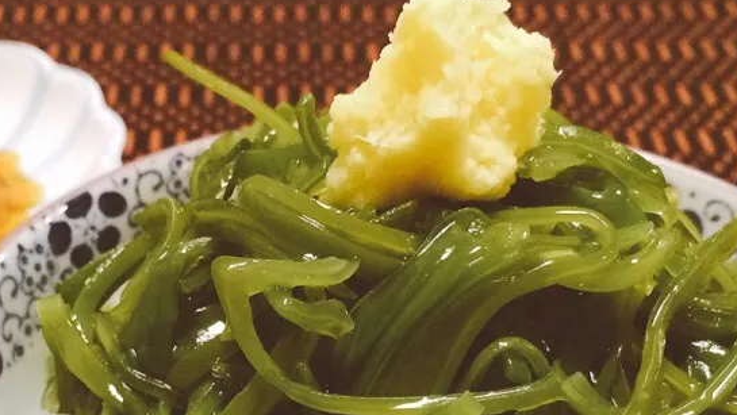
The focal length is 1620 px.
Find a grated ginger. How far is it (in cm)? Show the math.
Location: (442, 100)
Opposite edges: (356, 206), (507, 3)
Span in the image = sqrt((507 - 356)^2 + (206 - 3)^2) = 253 px
Physical span: about 2.8 cm
Depth = focal length * physical span / span in the image = 1620 * 2.8 / 253 = 17.9 cm
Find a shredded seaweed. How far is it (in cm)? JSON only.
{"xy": [430, 399], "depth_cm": 17.7}
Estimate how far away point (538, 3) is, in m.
0.320
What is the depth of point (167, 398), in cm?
19.0
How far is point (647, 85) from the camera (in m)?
0.300
